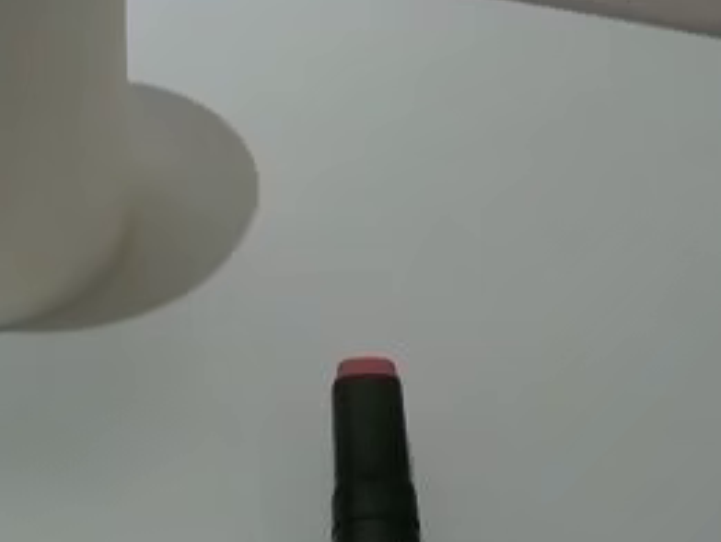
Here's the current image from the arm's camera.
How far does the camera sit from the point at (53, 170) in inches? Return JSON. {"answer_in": 8.4}
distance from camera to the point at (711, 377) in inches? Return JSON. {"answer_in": 9.3}
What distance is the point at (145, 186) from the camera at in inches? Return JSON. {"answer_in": 10.8}
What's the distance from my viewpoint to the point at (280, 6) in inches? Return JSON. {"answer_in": 13.0}
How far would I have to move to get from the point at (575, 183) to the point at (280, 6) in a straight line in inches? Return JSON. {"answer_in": 4.3}
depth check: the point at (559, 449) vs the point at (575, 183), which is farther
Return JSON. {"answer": "point at (575, 183)"}
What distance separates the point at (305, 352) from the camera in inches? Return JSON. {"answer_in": 9.3}
